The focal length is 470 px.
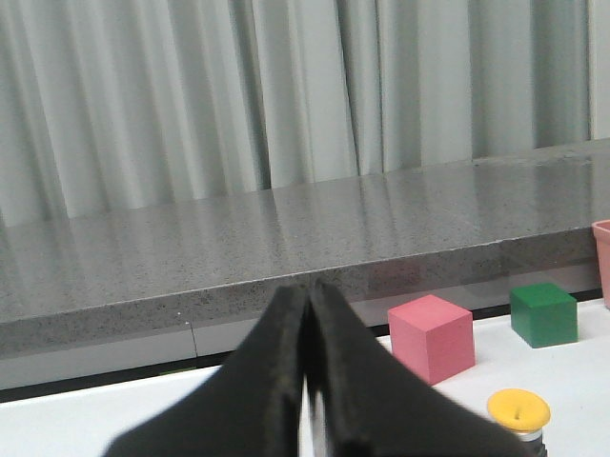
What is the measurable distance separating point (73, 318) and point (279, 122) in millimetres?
734

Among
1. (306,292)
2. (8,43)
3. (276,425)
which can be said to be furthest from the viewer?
(8,43)

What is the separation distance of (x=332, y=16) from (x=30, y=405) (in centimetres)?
94.6

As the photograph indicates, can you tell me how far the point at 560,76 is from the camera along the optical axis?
3.955 feet

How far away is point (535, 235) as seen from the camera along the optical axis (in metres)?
0.551

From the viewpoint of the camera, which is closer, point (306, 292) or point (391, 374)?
point (391, 374)

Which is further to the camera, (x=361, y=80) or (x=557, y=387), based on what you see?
(x=361, y=80)

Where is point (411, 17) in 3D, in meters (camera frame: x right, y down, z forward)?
(0.255, -0.459, 1.138)

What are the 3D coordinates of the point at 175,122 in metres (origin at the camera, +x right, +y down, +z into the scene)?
(-0.314, -0.205, 1.131)

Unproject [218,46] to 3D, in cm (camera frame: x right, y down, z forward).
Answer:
(-20.6, -38.2, 111.2)

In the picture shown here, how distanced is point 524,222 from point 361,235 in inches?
8.29

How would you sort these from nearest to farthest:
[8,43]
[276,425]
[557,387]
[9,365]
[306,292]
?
1. [276,425]
2. [306,292]
3. [557,387]
4. [9,365]
5. [8,43]

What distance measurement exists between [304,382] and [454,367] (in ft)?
1.372

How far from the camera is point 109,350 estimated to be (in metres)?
0.544

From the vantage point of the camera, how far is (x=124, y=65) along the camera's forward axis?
1.081m

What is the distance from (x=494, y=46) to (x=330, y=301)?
49.18 inches

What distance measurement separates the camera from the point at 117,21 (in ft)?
3.496

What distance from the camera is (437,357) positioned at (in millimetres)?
459

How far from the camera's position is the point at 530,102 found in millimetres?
1190

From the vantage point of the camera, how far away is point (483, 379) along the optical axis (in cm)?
46.1

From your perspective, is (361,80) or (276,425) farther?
(361,80)

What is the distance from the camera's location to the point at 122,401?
50.5cm

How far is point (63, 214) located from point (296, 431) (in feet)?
4.003
